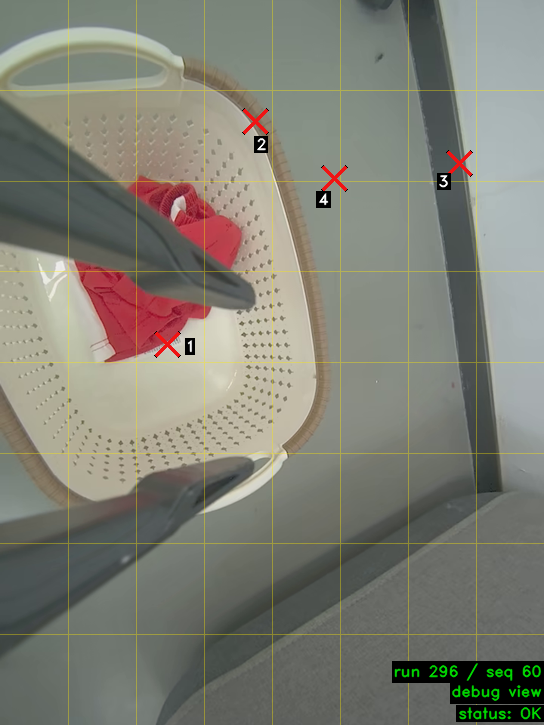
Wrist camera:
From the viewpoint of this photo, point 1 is 15.9 inches away.
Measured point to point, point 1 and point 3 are 17.4 inches apart.
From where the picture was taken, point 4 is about 18.4 inches away.
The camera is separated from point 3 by 19.4 inches.
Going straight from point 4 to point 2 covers 8.7 inches.
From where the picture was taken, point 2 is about 10.6 inches away.
